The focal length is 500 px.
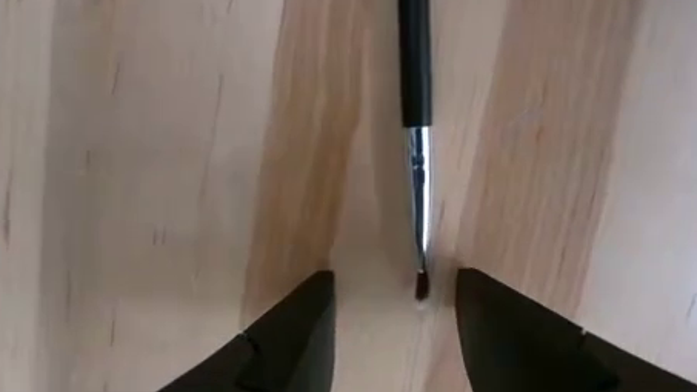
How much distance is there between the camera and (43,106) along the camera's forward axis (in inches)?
3.63

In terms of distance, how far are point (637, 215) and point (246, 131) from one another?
82 millimetres

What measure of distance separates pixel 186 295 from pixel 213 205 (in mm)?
20

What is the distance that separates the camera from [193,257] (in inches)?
3.93

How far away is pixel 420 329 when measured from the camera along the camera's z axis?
106mm

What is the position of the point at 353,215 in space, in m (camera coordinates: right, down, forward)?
(0.001, 0.004, 0.100)

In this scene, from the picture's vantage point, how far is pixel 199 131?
0.311ft

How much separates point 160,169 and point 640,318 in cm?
10.7

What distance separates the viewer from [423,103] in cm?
9.5

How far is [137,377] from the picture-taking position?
10.5 centimetres

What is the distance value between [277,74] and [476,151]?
0.04 metres

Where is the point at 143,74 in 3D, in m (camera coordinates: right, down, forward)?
(-0.037, -0.022, 0.092)

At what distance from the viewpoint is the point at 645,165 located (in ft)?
0.33

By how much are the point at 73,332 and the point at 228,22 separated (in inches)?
2.75

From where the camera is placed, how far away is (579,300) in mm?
107

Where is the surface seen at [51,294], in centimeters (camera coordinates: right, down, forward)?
(-6.0, 2.0, 10.0)

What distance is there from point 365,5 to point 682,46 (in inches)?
2.47

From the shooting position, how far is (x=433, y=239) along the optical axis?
0.10 m
